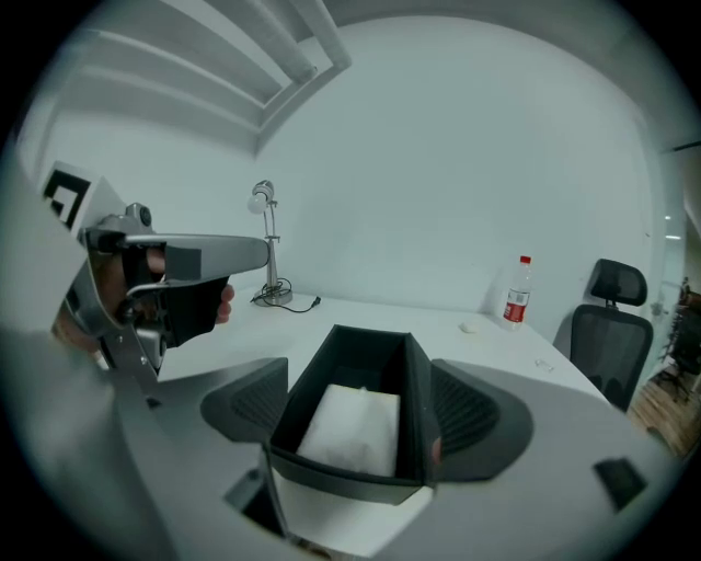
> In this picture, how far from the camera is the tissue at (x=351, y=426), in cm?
Its depth is about 13.7 cm.
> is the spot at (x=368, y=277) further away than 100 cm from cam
No.
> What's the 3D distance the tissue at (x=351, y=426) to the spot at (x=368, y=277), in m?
Around 0.524 m.
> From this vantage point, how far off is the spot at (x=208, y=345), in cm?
The depth is 31.0 cm.
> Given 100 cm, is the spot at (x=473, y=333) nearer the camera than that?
Yes.
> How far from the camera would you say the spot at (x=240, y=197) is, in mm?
That's 697 mm.
